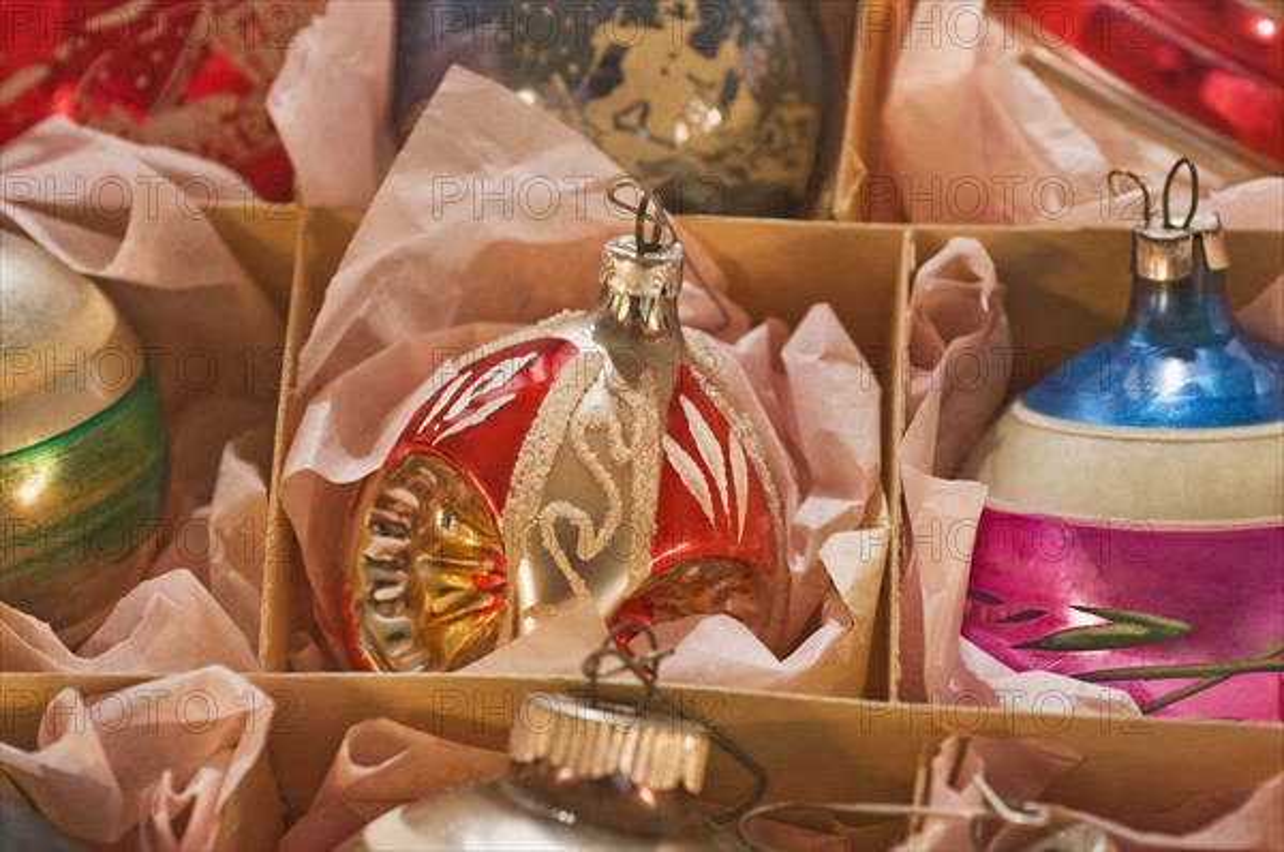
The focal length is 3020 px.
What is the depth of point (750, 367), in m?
0.412
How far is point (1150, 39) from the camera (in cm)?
42.0
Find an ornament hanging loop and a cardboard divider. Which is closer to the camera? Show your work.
Ornament hanging loop: at (664, 701), depth ≈ 35.3 cm
Cardboard divider: at (277, 534), depth ≈ 38.8 cm
Comparison: 35.3 < 38.8
Answer: ornament hanging loop
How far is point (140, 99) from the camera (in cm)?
44.1
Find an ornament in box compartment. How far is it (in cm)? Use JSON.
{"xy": [570, 487], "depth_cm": 36.2}
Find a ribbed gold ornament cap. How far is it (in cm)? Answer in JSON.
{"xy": [610, 743], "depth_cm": 33.0}
